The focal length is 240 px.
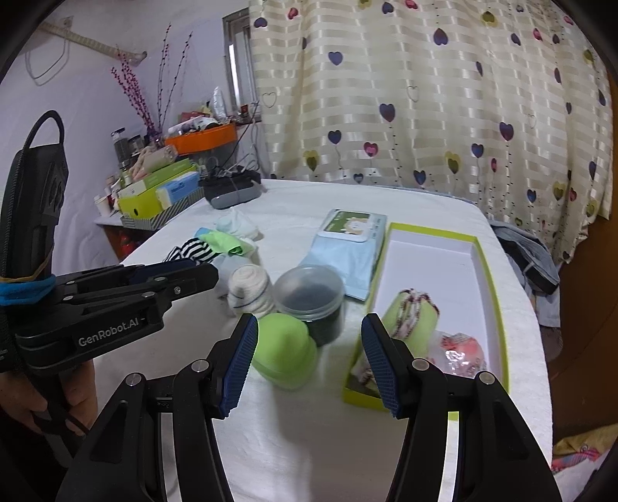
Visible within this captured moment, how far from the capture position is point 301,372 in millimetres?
183

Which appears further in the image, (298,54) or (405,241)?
(298,54)

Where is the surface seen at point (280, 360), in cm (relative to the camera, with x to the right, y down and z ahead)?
(-2.0, 7.7, 16.9)

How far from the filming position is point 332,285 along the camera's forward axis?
0.227 metres

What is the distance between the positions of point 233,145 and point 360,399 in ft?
3.269

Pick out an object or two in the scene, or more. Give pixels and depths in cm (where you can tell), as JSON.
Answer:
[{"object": "rolled lime-green sock", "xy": [284, 350], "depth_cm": 17.5}, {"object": "shallow green-rimmed box", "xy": [444, 277], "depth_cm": 29.4}, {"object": "crinkly pink packet", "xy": [462, 353], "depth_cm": 16.4}, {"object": "clear lidded plastic jar", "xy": [311, 299]}, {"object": "braided cord", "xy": [410, 321]}]

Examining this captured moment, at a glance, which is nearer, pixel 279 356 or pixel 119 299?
pixel 119 299

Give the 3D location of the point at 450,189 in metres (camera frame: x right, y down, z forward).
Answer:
(0.478, -0.234, 0.668)

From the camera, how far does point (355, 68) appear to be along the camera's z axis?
546 mm

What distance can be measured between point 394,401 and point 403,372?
0.011 meters

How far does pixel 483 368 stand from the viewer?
0.528 feet

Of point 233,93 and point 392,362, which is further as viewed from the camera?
point 233,93

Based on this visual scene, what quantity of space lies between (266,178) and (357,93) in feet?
1.371

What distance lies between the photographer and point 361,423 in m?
0.165

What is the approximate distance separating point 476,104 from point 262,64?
2.150 ft

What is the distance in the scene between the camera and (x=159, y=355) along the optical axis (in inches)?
9.20

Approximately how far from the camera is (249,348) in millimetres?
101

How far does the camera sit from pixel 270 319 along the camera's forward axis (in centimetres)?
19.9
